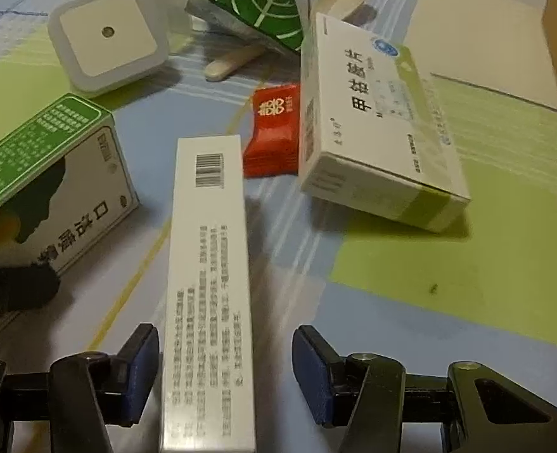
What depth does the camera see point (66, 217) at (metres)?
Approximately 0.178 m.
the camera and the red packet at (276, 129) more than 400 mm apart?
no
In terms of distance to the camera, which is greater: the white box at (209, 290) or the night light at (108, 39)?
The night light, by depth.
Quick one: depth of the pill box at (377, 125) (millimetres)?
Approximately 198 mm.
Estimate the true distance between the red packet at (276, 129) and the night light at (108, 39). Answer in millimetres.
About 120 mm.
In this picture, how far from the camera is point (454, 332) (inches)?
Point (454, 332) sits about 7.0 in away.
